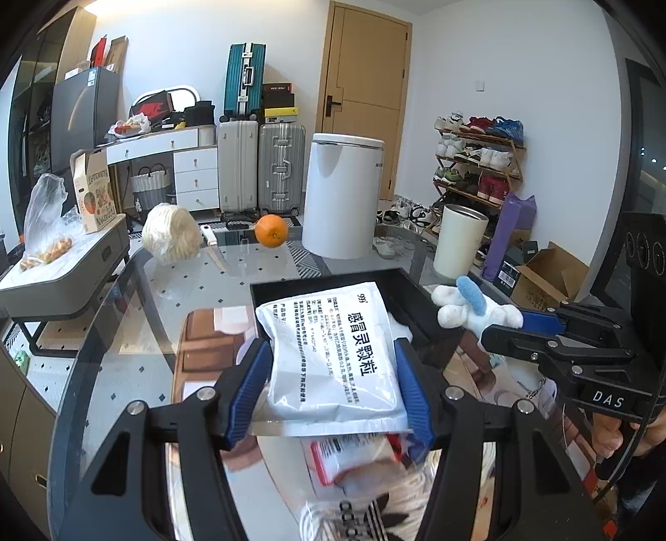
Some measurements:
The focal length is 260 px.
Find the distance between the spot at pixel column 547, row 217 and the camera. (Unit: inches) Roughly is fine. 45in
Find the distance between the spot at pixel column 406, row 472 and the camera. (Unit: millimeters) 158mm
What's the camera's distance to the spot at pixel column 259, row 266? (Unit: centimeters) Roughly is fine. 43cm
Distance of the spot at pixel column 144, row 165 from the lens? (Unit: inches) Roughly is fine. 63in
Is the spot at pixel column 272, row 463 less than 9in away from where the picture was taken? yep
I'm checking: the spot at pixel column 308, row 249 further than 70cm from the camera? nope
